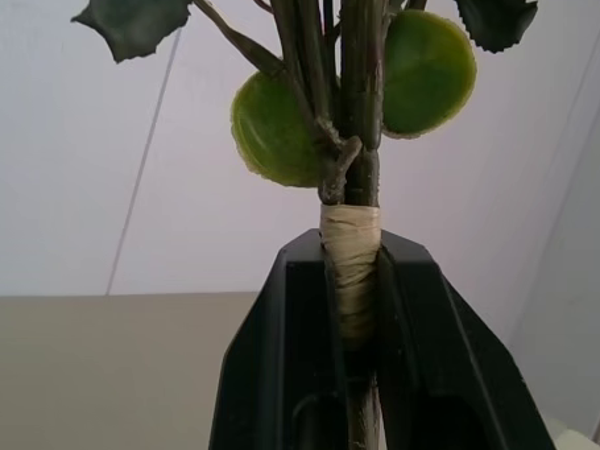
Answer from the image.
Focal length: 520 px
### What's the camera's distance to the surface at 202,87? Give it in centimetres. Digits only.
56.5

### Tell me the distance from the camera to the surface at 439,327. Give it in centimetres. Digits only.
6.8

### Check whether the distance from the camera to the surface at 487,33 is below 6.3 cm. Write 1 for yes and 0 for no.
0

